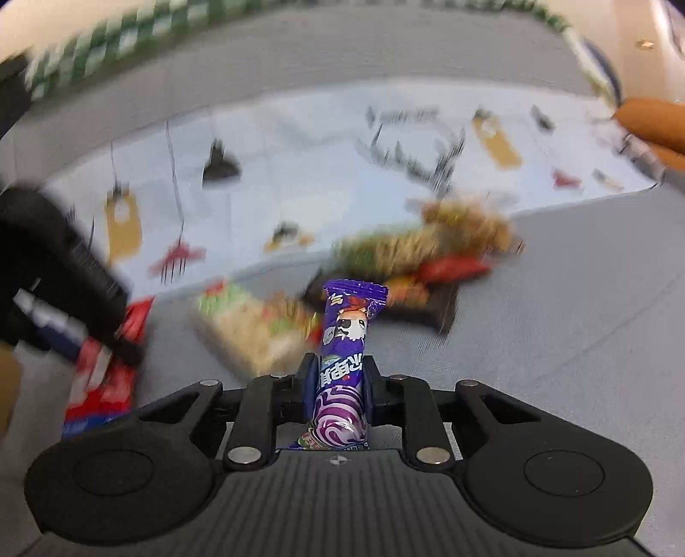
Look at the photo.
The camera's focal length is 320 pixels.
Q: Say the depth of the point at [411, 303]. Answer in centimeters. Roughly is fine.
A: 21 centimeters.
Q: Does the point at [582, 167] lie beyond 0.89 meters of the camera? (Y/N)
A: N.
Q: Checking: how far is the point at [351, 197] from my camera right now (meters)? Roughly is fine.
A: 0.41 meters.
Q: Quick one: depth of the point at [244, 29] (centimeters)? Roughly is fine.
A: 37 centimeters.
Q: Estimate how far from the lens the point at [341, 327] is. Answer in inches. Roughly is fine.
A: 5 inches.
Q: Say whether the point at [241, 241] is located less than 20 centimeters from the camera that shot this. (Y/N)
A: N.
